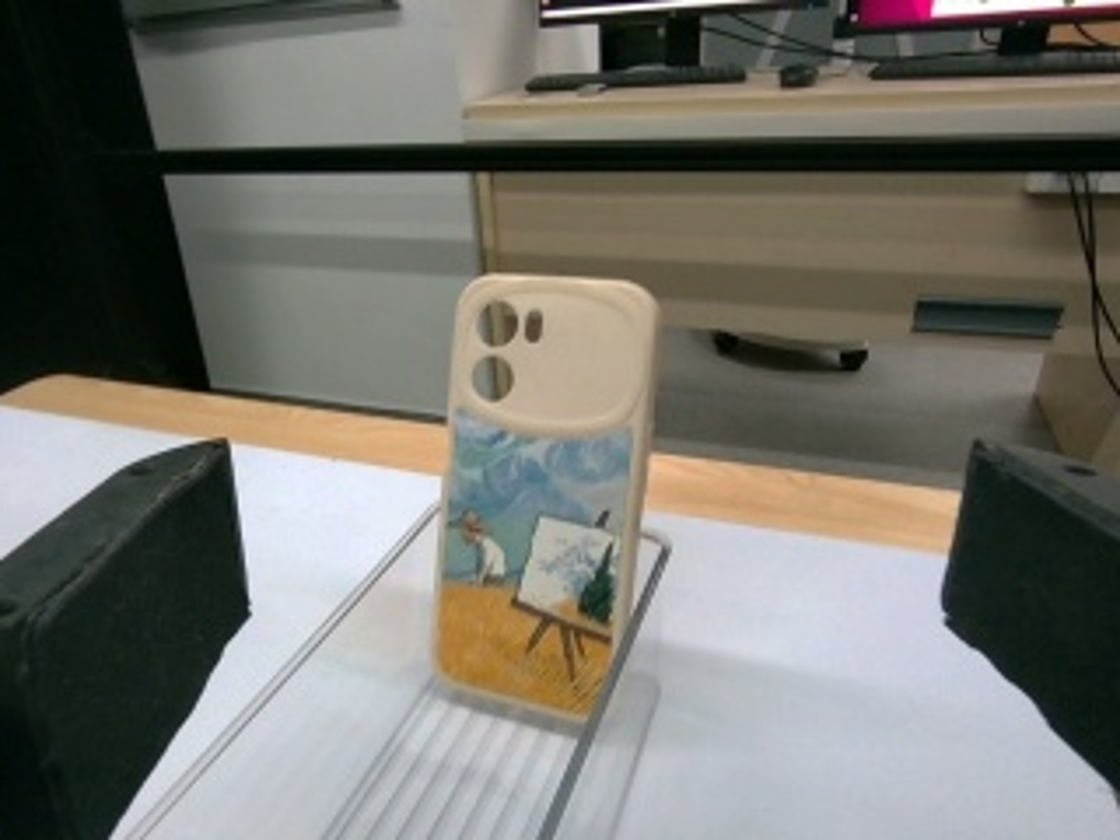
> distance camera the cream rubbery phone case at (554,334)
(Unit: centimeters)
28.3cm
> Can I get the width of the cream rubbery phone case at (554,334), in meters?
0.078m
